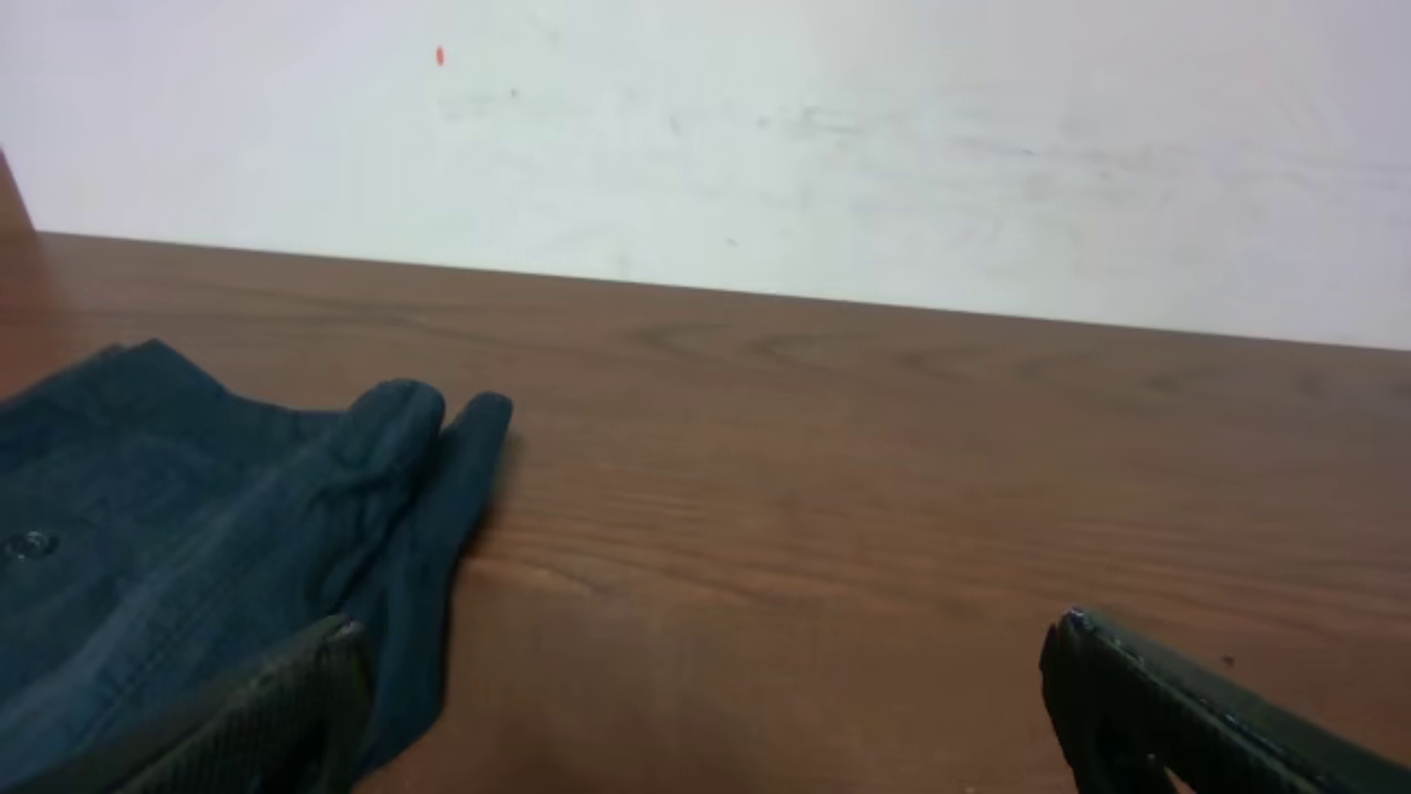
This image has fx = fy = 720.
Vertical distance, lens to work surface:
24.5cm
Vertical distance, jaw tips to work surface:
16.6cm
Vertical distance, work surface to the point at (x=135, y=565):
2.4cm
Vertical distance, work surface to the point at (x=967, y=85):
18.2cm
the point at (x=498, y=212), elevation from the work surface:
5.1cm
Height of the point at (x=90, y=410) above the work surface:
3.1cm
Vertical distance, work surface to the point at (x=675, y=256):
2.7cm
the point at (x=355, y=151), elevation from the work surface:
8.9cm
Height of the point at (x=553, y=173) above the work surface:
8.6cm
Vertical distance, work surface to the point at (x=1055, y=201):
10.4cm
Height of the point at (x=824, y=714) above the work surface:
0.0cm
